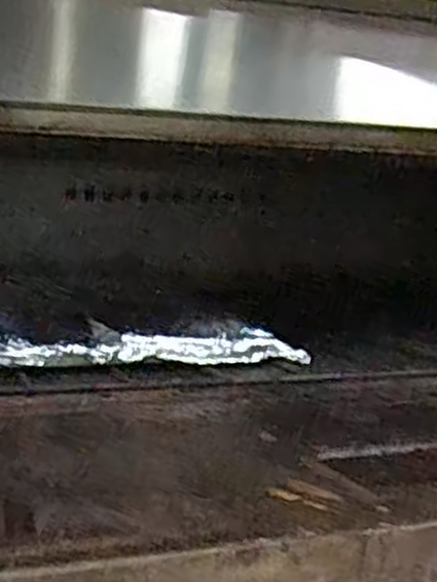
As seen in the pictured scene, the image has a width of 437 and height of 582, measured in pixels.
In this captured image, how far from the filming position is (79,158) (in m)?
0.889

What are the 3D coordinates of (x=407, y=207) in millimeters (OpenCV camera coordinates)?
(256, -114, 1087)

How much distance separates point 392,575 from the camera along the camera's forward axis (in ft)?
1.541

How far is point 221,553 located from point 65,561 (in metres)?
0.087

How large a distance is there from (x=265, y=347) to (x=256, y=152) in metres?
0.268

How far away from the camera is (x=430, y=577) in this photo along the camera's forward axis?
0.483 m

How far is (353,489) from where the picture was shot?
1.737 feet

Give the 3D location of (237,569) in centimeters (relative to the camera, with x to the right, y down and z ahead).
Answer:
(1.0, 15.5, 42.6)

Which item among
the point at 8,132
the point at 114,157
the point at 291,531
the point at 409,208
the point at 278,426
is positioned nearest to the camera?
the point at 291,531

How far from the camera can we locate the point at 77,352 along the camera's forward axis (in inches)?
32.67

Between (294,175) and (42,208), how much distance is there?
0.356 metres

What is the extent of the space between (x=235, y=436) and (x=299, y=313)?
44.6cm

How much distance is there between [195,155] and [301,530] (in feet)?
2.055

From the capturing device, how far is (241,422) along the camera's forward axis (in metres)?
0.708

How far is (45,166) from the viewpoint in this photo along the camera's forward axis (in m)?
0.859

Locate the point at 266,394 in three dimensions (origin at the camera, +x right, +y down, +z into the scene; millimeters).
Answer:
(49, 107, 798)

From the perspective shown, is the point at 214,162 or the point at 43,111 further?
the point at 214,162

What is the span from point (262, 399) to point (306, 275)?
35.9 cm

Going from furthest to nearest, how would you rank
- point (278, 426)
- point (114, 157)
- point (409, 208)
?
point (409, 208) → point (114, 157) → point (278, 426)

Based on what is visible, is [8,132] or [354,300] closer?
[8,132]

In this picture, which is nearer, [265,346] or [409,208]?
[265,346]

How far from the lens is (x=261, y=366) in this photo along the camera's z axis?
2.983ft

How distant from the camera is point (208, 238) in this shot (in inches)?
41.04
